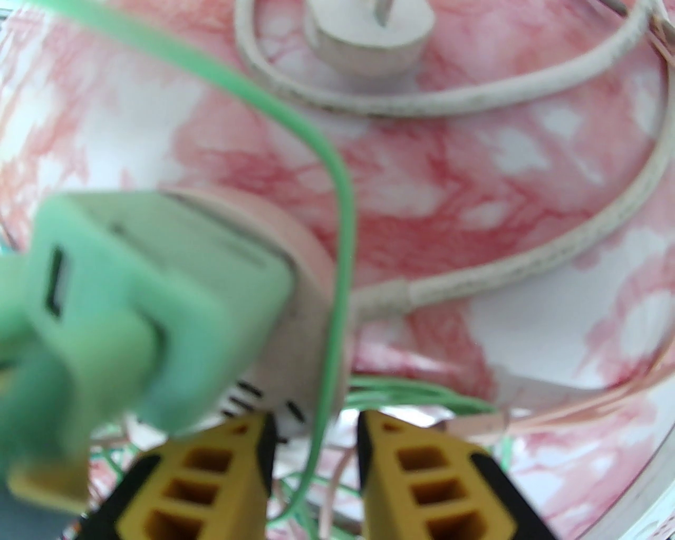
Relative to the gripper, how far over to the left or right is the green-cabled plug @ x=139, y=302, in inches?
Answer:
left by 0.9 inches
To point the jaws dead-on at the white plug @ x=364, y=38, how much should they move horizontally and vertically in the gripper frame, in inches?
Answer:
right by 0.4 inches, then up by 3.9 inches
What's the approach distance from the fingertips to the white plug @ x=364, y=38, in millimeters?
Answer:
32 millimeters
